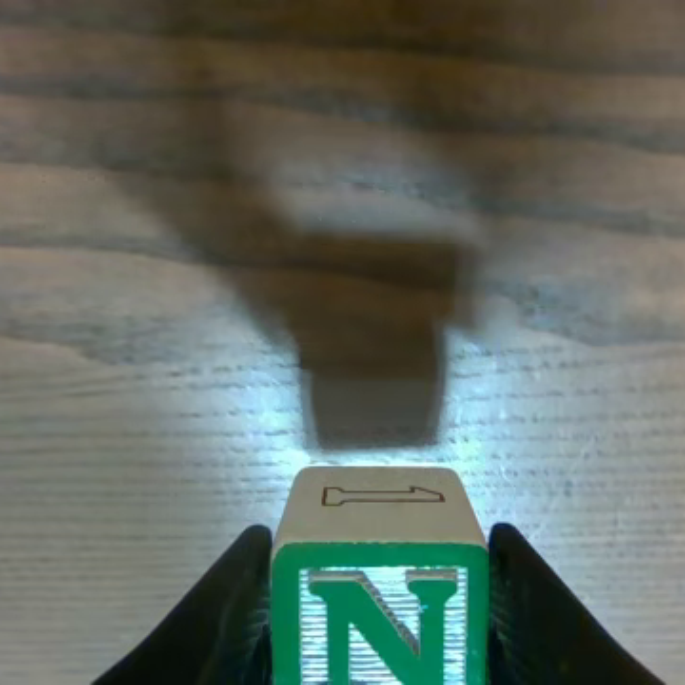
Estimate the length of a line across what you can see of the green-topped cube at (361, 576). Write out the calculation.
True size: about 2.8 cm
Endpoints: (273, 576), (488, 576)
Size in the image = 488 - 273 = 215 px
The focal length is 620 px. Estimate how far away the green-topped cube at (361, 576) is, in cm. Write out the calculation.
Depth = focal length * true size / size in the image = 620 * 2.8 / 215 = 8.1 cm
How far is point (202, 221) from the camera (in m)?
0.102
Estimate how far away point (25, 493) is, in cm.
13.2
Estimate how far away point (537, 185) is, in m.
0.099
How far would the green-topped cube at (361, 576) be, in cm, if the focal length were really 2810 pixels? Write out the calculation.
Depth = focal length * true size / size in the image = 2810 * 2.8 / 215 = 36.6 cm
